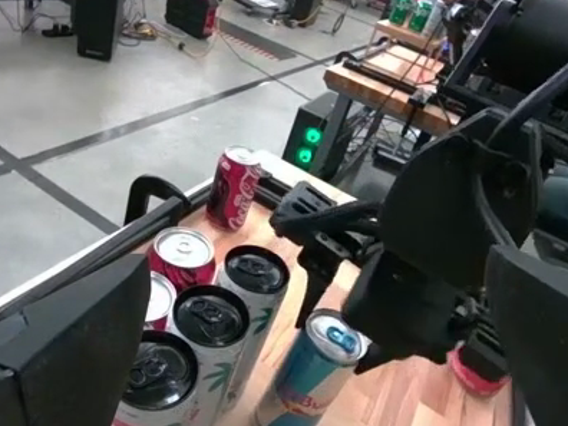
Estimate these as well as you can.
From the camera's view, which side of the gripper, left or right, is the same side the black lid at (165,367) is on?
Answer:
left
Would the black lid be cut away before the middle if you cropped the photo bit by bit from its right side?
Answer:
no
